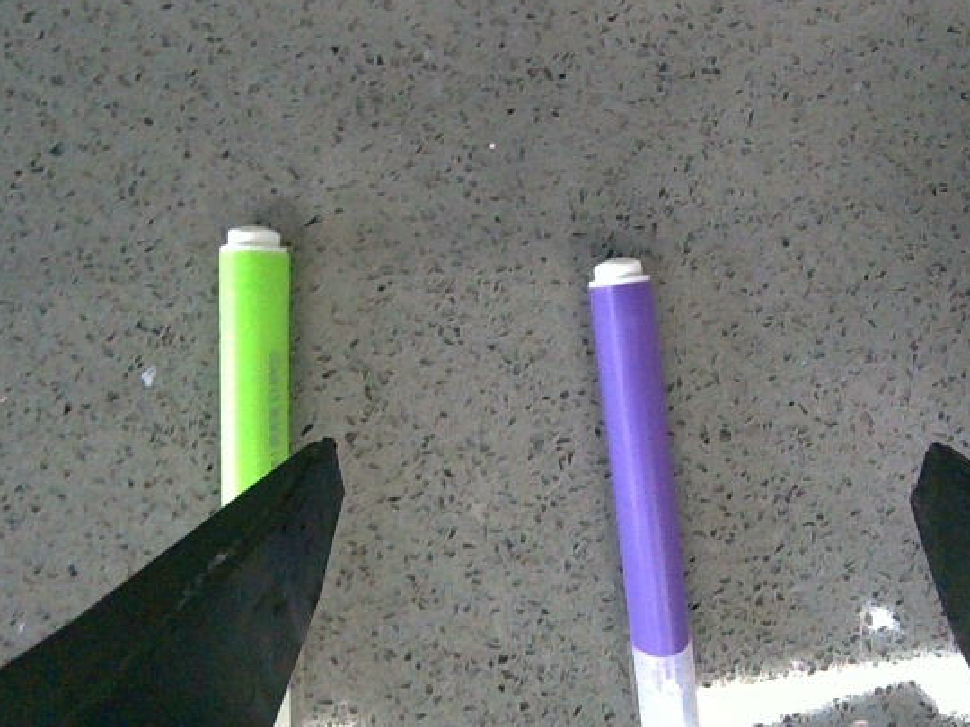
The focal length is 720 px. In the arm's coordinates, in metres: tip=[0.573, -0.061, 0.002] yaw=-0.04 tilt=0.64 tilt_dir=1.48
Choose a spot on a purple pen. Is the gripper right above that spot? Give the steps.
Purple pen: at (627, 359)
Spot straight below the gripper: (573, 441)
Offset right in the image ≈ 0.012 m
Offset up in the image ≈ 0.021 m
Image right, in the arm's axes = (cos(yaw), sin(yaw)) = (cos(-0.04), sin(-0.04)) = (0.999, -0.040)
Image up, in the arm's axes = (-sin(yaw), cos(yaw)) = (0.040, 0.999)
Move = offset right × image right + offset up × image up = 0.012 × (0.999, -0.040) + 0.021 × (0.040, 0.999) = (0.013, 0.020) m
Target = tip + move = (0.573, -0.061) + (0.013, 0.020) = (0.586, -0.041) m
Length of the move = √(0.013² + 0.020²) = 0.024 m
Lined up (within 0.02 m)? 0.024 ≥ 0.02, so no
